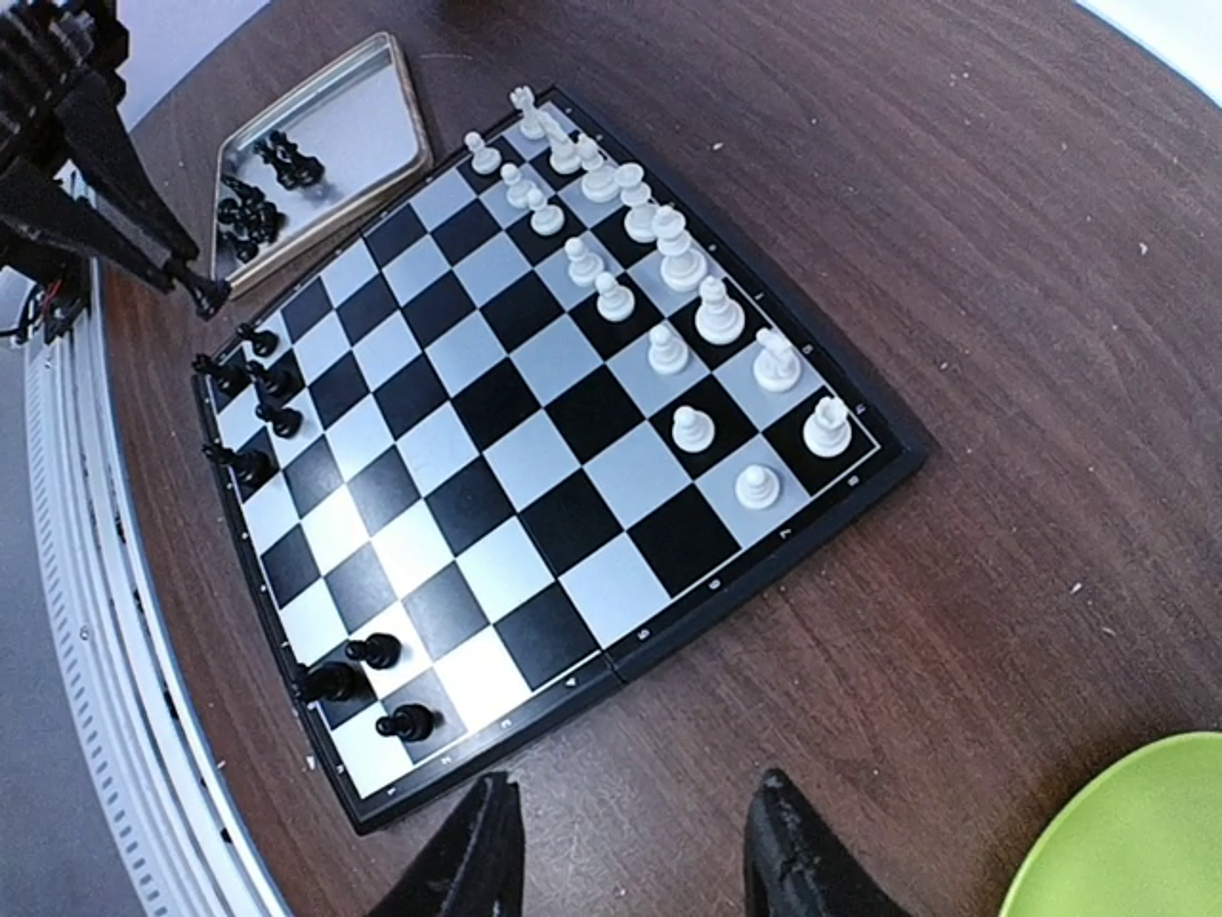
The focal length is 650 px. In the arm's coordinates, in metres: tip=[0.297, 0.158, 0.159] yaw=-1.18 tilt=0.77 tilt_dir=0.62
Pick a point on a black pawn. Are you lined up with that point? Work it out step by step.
Black pawn: pixel (379, 650)
Spot straight below the gripper: (715, 724)
Gap right in the image ≈ -0.133 m
Gap up in the image ≈ 0.027 m
Image right, in the arm's axes = (cos(yaw), sin(yaw)) = (cos(-1.18), sin(-1.18)) = (0.381, -0.925)
Image up, in the arm's axes = (-sin(yaw), cos(yaw)) = (0.925, 0.381)
Move = gap right · image right + gap up · image up = -0.133 · (0.381, -0.925) + 0.027 · (0.925, 0.381) = (-0.026, 0.133) m
Goal = tip + move = (0.297, 0.158) + (-0.026, 0.133) = (0.271, 0.291) m
Length of the move = √((-0.026)² + 0.133²) = 0.136 m
Lined up (within 0.02 m)? 0.136 ≥ 0.02, so no
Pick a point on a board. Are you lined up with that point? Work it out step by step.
Board: pixel (482, 497)
Spot straight below the gripper: (715, 724)
Gap right in the image ≈ -0.089 m
Gap up in the image ≈ 0.091 m
Image right, in the arm's axes = (cos(yaw), sin(yaw)) = (cos(-1.18), sin(-1.18)) = (0.381, -0.925)
Image up, in the arm's axes = (-sin(yaw), cos(yaw)) = (0.925, 0.381)
Move = gap right · image right + gap up · image up = -0.089 · (0.381, -0.925) + 0.091 · (0.925, 0.381) = (0.050, 0.117) m
Goal = tip + move = (0.297, 0.158) + (0.050, 0.117) = (0.347, 0.275) m
Length of the move = √(0.050² + 0.117²) = 0.127 m
Lined up (within 0.02 m)? 0.127 ≥ 0.02, so no
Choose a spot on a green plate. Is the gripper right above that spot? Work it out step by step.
Green plate: pixel (1117, 874)
Spot straight below the gripper: (715, 724)
Gap right in the image ≈ 0.164 m
Gap up in the image ≈ -0.083 m
Image right, in the arm's axes = (cos(yaw), sin(yaw)) = (cos(-1.18), sin(-1.18)) = (0.381, -0.925)
Image up, in the arm's axes = (-sin(yaw), cos(yaw)) = (0.925, 0.381)
Move = gap right · image right + gap up · image up = 0.164 · (0.381, -0.925) + (-0.083) · (0.925, 0.381) = (-0.014, -0.183) m
Goal = tip + move = (0.297, 0.158) + (-0.014, -0.183) = (0.283, -0.025) m
Length of the move = √((-0.014)² + (-0.183)²) = 0.184 m
Lined up (within 0.02 m)? 0.184 ≥ 0.02, so no
